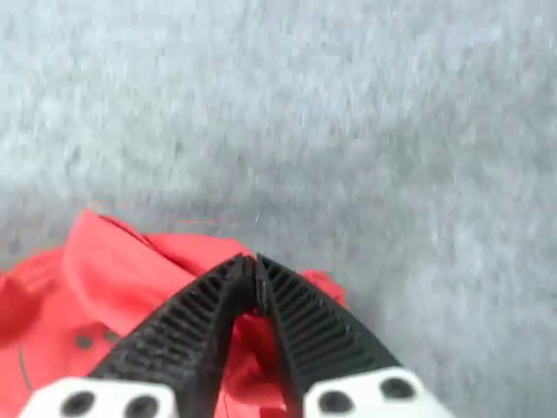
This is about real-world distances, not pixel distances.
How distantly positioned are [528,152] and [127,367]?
0.228 meters

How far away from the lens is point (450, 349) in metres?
0.237

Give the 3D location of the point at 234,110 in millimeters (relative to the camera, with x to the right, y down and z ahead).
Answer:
(-23, -56, 238)

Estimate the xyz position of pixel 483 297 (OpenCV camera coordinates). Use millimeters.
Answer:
(122, 55, 231)

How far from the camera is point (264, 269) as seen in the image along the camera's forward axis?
12.6 cm

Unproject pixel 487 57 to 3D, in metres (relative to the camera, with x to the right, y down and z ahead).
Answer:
(0.117, -0.079, 0.216)

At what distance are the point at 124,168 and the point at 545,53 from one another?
0.251 m

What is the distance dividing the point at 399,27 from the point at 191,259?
17.2 cm

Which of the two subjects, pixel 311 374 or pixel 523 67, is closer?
pixel 311 374

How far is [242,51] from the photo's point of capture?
0.234m

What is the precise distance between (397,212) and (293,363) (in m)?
0.164

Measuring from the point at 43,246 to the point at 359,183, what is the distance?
21.1 cm

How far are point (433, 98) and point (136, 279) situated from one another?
0.182 m

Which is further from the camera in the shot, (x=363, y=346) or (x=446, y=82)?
(x=446, y=82)

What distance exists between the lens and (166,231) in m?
0.253

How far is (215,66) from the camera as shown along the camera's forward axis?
23.7 centimetres

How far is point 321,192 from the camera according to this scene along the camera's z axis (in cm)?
23.7

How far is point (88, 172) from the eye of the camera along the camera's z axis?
0.256 metres

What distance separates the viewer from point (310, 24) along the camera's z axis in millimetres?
227

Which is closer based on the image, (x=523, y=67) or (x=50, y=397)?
(x=50, y=397)

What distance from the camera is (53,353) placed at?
18.5 cm
